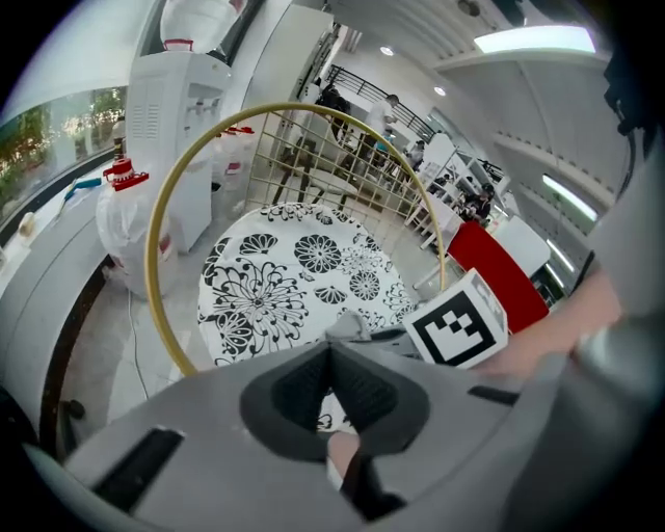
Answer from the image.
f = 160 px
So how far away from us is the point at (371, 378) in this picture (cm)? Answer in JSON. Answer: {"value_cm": 6.6}
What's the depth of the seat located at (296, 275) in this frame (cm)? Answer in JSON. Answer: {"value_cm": 27.1}
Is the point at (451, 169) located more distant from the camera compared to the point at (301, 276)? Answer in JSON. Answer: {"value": true}
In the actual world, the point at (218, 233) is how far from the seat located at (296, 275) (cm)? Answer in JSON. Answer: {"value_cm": 85.6}
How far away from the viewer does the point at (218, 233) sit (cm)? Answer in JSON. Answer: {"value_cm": 81.9}
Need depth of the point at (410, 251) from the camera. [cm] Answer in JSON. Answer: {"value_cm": 200.1}
